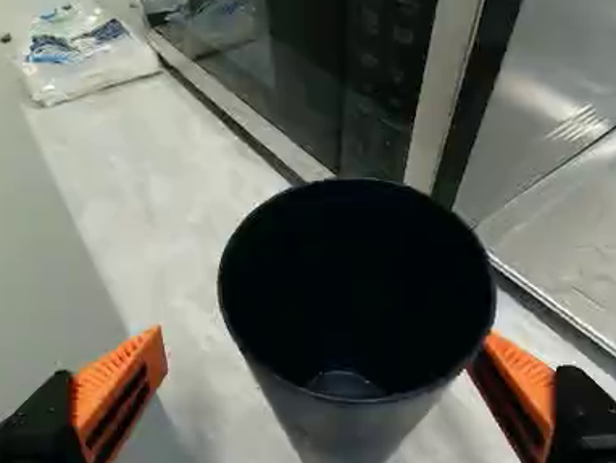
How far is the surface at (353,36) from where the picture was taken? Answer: 22.2 cm.
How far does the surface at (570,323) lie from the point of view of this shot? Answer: 28.4 cm.
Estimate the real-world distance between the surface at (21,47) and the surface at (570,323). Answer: 71.3 cm.
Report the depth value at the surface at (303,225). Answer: 16.2 cm.
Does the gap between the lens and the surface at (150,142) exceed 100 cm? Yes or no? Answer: No.
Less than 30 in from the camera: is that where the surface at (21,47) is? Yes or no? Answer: Yes.
